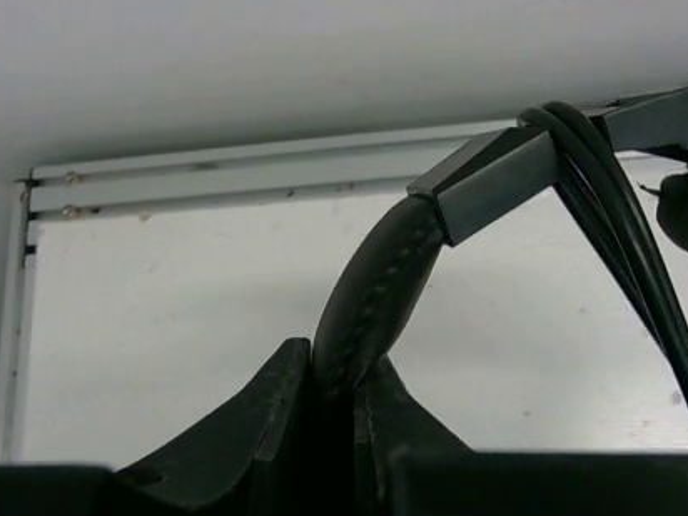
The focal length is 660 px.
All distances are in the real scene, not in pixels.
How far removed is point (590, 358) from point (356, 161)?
227 millimetres

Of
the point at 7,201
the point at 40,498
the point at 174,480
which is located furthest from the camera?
the point at 7,201

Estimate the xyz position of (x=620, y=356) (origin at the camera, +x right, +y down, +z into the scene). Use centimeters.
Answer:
(18.4, 6.5, 43.0)

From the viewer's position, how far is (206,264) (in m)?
0.491

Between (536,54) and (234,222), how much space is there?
249 millimetres

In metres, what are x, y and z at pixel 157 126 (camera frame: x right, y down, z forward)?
(-0.150, -0.106, 0.526)

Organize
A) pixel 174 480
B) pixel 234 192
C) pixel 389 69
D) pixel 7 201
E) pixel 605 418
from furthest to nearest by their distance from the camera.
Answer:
pixel 7 201 → pixel 234 192 → pixel 389 69 → pixel 605 418 → pixel 174 480

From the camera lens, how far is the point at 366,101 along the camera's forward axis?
50.0 centimetres

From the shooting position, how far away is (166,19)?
411mm

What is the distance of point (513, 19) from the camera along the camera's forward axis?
418 mm

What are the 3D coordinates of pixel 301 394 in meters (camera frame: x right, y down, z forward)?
(-0.008, 0.024, 0.115)

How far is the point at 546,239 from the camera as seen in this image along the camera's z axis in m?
0.459

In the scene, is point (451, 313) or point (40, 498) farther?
point (451, 313)

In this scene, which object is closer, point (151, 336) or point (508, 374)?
point (508, 374)

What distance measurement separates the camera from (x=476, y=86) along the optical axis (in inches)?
19.10

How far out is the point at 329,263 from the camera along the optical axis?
47.7 cm

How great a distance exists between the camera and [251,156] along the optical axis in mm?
532

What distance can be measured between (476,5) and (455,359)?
229 millimetres

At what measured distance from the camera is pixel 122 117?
513 mm

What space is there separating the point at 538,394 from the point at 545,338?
0.127ft

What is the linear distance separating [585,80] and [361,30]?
0.579 ft

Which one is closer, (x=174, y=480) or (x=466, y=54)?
(x=174, y=480)

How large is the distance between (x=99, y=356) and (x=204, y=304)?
3.45 inches
